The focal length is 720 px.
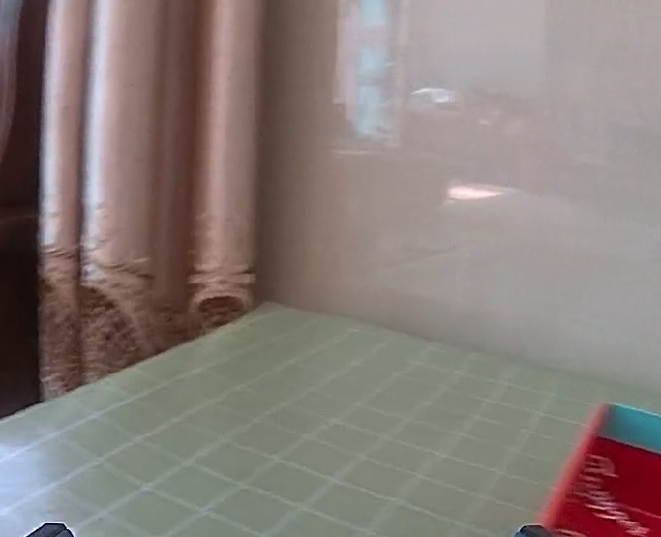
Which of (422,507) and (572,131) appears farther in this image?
(572,131)

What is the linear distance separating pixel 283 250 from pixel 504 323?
0.795 ft

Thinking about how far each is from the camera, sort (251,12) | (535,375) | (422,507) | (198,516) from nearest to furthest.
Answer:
(198,516), (422,507), (535,375), (251,12)

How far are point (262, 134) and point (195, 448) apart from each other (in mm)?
419

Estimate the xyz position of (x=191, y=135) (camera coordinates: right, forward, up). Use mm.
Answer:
(-134, 688, 131)

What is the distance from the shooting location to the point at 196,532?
316 mm

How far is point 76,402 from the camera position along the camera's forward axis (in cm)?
43.4

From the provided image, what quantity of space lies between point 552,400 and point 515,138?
23.4cm

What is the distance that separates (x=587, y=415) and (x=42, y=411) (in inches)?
14.74

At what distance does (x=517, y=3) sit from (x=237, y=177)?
0.307 metres

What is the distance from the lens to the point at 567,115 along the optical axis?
1.933 feet

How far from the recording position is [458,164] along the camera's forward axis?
0.645 meters

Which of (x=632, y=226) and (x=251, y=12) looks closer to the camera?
(x=632, y=226)

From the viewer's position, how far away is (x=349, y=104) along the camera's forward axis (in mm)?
689

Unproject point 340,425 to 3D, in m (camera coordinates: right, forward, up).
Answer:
(0.006, 0.444, -0.097)

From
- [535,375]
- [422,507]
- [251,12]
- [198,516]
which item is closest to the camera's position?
[198,516]

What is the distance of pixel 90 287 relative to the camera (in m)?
0.654

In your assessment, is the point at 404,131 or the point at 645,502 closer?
the point at 645,502

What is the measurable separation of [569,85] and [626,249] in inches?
5.77

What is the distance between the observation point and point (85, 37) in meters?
0.624

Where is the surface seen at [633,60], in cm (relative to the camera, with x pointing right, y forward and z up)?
(25.3, 55.3, 18.0)

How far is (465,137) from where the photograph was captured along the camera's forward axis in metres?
0.637

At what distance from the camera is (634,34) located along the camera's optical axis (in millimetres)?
549
